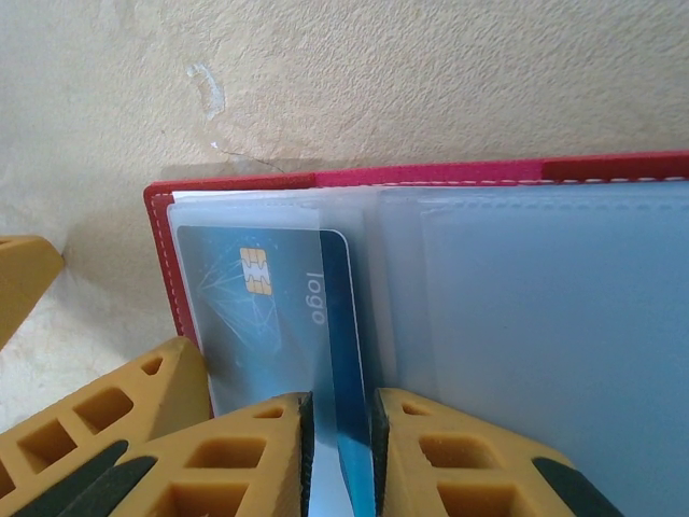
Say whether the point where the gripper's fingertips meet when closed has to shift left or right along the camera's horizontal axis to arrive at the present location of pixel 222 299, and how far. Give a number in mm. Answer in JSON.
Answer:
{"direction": "left", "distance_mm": 31}

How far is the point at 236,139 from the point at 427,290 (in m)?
0.059

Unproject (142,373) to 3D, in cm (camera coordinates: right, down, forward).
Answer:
(-4.8, 2.9, 10.3)

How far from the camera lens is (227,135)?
0.103 metres

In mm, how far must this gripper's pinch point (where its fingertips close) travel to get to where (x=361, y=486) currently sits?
20

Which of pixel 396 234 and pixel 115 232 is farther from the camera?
pixel 115 232

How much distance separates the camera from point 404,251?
0.078 m

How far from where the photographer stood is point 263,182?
0.098 metres

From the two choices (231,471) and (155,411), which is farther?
(155,411)

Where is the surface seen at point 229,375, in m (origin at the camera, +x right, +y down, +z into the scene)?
(-0.031, 0.033, 0.116)

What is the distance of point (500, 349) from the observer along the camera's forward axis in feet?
0.241

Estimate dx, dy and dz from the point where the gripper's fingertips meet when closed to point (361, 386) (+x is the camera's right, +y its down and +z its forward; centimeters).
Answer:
(0.3, -0.6, -0.4)

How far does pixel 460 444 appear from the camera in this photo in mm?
72

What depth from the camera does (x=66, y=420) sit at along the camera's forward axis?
89 millimetres

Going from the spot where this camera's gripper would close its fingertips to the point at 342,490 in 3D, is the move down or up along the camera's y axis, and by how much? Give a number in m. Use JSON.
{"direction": "down", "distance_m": 0.024}

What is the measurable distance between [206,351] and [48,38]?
0.372ft

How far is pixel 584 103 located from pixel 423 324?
4.5 cm

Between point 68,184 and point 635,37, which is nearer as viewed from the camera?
point 635,37

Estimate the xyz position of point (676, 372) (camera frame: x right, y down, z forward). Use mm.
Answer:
(47, 16, 60)

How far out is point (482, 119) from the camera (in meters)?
0.070

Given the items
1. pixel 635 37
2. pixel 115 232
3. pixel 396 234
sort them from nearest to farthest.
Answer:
1. pixel 635 37
2. pixel 396 234
3. pixel 115 232

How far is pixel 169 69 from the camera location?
10.8 cm

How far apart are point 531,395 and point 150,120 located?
116 mm

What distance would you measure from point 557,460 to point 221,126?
9.7 centimetres

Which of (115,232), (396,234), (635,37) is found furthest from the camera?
(115,232)

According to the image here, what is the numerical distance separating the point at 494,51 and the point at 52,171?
0.164 m

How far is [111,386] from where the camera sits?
0.098m
